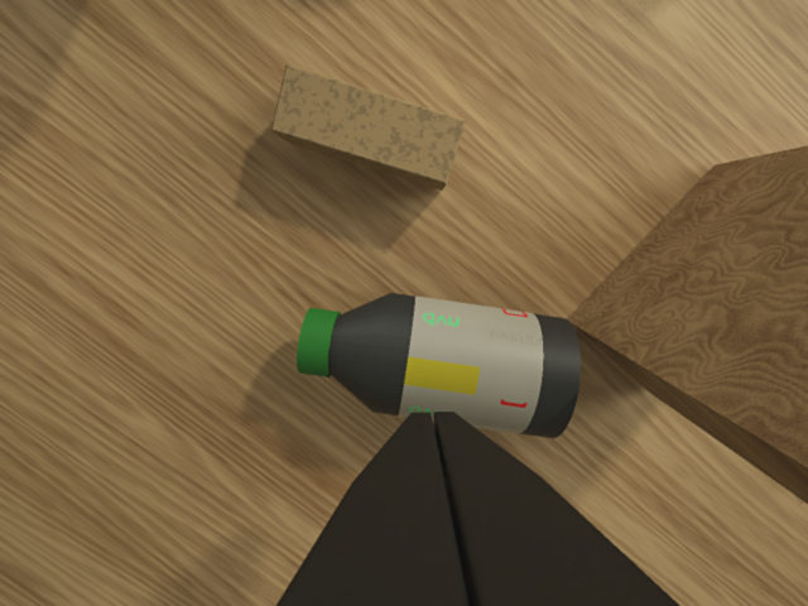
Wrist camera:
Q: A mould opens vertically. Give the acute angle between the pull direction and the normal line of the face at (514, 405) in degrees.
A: 13°
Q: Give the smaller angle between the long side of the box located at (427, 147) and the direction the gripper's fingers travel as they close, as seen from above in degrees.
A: 18°
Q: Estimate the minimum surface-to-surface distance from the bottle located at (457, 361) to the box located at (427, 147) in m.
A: 0.049 m
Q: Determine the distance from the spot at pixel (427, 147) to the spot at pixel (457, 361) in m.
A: 0.088 m
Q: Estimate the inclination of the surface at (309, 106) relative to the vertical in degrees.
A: 90°
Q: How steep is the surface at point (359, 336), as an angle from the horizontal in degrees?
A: 43°
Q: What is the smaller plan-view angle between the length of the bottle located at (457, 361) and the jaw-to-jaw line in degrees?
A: 9°
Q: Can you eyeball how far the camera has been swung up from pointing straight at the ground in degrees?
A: 10°
